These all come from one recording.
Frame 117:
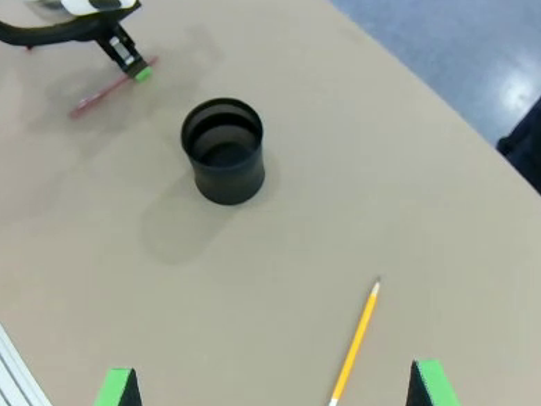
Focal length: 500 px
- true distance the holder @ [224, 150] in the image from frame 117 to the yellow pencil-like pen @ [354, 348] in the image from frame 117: 26 cm.
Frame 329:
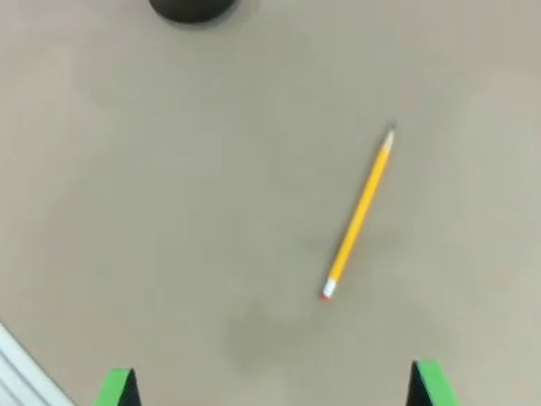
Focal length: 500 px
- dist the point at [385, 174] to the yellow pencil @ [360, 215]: 4 cm.
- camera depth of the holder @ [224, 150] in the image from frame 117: 57 cm.
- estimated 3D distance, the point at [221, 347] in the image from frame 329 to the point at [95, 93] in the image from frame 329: 24 cm.
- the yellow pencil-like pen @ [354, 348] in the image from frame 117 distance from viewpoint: 51 cm.
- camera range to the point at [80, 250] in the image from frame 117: 56 cm.
